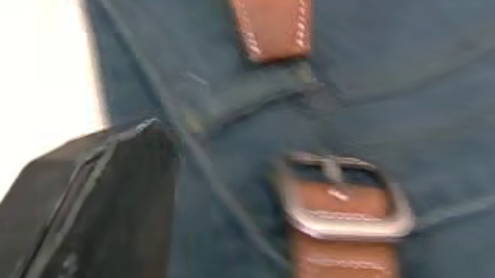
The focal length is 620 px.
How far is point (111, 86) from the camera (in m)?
0.247
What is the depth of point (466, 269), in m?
0.200
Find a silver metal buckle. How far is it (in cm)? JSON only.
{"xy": [324, 225], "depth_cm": 17.7}
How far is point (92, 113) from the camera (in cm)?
25.2
